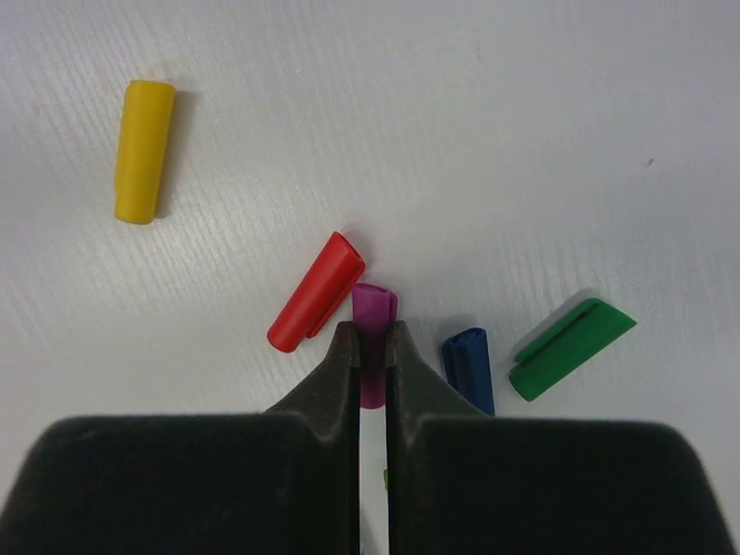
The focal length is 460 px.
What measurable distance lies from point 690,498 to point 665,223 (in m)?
0.130

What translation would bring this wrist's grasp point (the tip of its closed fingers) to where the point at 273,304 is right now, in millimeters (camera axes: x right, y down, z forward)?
(-33, -9, 0)

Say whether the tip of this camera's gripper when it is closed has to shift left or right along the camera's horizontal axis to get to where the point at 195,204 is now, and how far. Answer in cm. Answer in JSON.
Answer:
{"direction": "left", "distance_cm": 5.6}

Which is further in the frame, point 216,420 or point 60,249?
point 60,249

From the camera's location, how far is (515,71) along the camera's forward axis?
0.419 feet

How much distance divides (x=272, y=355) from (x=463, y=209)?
80 mm

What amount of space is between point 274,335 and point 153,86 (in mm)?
80

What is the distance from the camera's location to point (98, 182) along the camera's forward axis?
14.1 centimetres

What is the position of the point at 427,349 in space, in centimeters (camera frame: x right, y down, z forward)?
(1.7, 2.2, 15.2)

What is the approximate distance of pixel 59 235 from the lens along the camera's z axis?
0.146 m

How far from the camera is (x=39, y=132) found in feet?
0.451

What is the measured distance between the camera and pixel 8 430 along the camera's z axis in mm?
168

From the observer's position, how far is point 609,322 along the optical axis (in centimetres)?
13.8

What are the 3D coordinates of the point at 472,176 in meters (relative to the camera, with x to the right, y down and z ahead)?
(0.028, -0.032, 0.136)

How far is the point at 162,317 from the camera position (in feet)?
0.501

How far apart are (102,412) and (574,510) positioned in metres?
0.179

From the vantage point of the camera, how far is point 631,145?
0.132 m

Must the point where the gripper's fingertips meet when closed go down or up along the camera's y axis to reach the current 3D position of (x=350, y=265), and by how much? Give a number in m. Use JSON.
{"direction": "up", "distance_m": 0.021}

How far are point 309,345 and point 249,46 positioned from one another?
93 mm

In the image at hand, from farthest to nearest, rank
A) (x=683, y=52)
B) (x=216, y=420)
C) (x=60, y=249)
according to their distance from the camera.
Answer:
(x=60, y=249), (x=683, y=52), (x=216, y=420)

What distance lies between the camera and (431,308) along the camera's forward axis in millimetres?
148

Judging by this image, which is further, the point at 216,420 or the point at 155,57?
the point at 155,57

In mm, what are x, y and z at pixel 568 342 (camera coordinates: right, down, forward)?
(60, 19, 142)

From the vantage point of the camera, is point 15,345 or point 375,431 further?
point 15,345

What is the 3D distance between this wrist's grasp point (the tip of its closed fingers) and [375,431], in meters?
0.033

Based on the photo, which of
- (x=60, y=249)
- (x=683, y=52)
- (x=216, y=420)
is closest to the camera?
(x=216, y=420)

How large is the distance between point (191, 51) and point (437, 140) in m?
0.076
